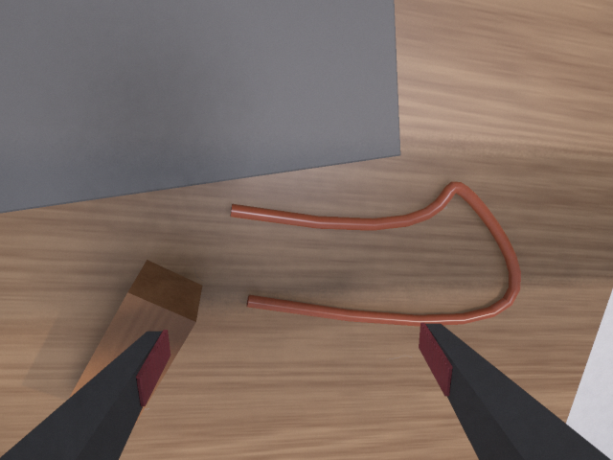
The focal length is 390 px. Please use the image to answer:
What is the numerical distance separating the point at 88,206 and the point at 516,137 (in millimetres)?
234

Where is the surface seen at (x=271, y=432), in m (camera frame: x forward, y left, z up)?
(0.252, 0.023, -0.130)

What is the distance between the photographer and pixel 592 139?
0.23 meters

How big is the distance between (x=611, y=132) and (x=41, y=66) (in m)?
0.29

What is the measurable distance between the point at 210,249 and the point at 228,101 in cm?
8.7

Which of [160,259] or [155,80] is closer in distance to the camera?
[155,80]

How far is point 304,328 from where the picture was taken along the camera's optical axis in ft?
0.77

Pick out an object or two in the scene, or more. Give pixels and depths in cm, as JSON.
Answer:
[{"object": "box", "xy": [135, 96], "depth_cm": 14.6}, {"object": "block", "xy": [148, 311], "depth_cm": 17.3}]

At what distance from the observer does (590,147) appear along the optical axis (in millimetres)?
236

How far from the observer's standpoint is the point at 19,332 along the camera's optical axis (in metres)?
0.21

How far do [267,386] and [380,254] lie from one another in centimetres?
10.7

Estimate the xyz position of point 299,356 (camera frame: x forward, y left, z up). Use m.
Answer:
(0.240, 0.005, -0.077)

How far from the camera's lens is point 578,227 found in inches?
9.87

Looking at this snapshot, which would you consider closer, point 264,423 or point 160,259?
point 160,259

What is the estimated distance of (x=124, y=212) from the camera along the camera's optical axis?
198 millimetres

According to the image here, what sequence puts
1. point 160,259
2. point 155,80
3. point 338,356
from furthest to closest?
point 338,356 > point 160,259 > point 155,80

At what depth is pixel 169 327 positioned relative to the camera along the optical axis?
0.579ft

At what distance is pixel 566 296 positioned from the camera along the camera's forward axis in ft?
0.87
